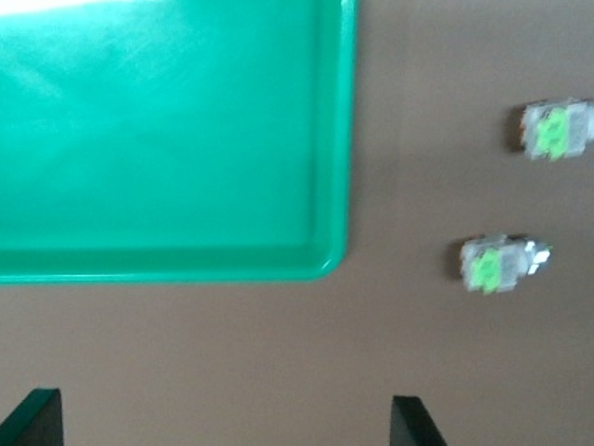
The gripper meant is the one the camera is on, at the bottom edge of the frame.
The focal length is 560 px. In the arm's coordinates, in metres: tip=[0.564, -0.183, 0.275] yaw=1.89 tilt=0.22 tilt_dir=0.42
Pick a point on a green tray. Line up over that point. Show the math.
Green tray: at (128, 261)
Going straight down, the gripper lands at: (239, 185)
Offset right in the picture ≈ -0.091 m
Offset up in the picture ≈ -0.058 m
Picture right, in the arm's axes = (cos(yaw), sin(yaw)) = (cos(1.89), sin(1.89)) = (-0.314, 0.949)
Picture up, in the arm's axes = (-sin(yaw), cos(yaw)) = (-0.949, -0.314)
Move = offset right × picture right + offset up × picture up = -0.091 × (-0.314, 0.949) + (-0.058) × (-0.949, -0.314) = (0.084, -0.068) m
Target = tip + move = (0.564, -0.183) + (0.084, -0.068) = (0.648, -0.251) m
Distance to move = √(0.084² + (-0.068)²) = 0.108 m
Lined up already (within 0.02 m)? 0.108 ≥ 0.02, so no
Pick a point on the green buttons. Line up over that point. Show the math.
Green buttons: at (492, 262)
Going straight down, the gripper lands at: (239, 185)
Offset right in the picture ≈ 0.198 m
Offset up in the picture ≈ -0.064 m
Picture right, in the arm's axes = (cos(yaw), sin(yaw)) = (cos(1.89), sin(1.89)) = (-0.314, 0.949)
Picture up, in the arm's axes = (-sin(yaw), cos(yaw)) = (-0.949, -0.314)
Move = offset right × picture right + offset up × picture up = 0.198 × (-0.314, 0.949) + (-0.064) × (-0.949, -0.314) = (-0.001, 0.208) m
Target = tip + move = (0.564, -0.183) + (-0.001, 0.208) = (0.563, 0.025) m
Distance to move = √((-0.001)² + 0.208²) = 0.208 m
Lined up already (within 0.02 m)? 0.208 ≥ 0.02, so no
